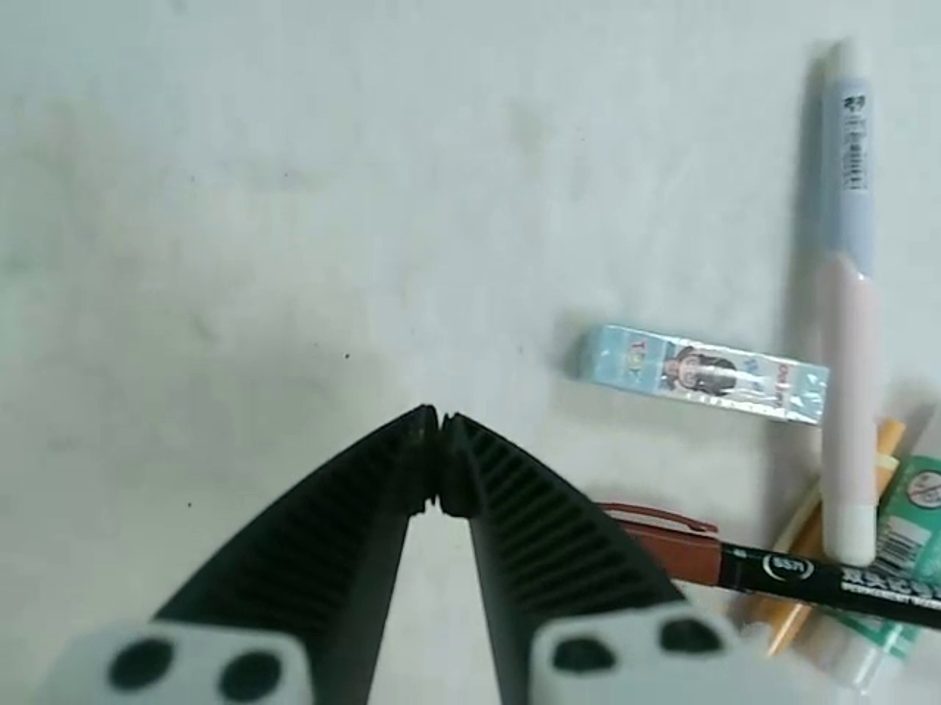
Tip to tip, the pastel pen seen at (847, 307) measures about 15 centimeters.
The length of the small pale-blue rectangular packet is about 6 centimeters.
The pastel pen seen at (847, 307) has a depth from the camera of 18 centimeters.
